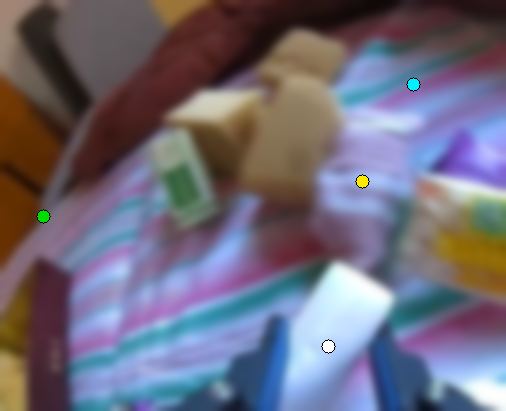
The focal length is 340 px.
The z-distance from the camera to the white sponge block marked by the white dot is 3.8 in.
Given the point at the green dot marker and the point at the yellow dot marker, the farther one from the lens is the point at the green dot marker.
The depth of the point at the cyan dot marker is 9.3 in.
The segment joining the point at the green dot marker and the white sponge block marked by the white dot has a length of 35.1 in.
